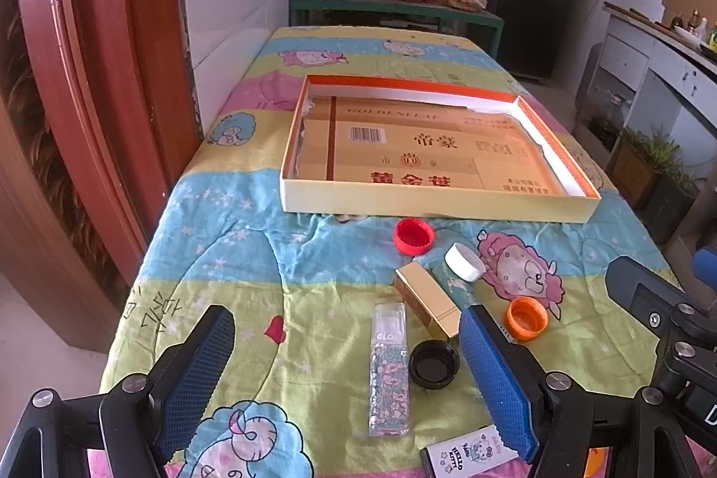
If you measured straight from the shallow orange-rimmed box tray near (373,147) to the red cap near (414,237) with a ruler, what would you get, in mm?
120 mm
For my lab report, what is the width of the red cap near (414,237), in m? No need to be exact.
0.03 m
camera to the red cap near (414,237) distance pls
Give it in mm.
277 mm
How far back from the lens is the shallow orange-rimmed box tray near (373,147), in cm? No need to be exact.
35 cm
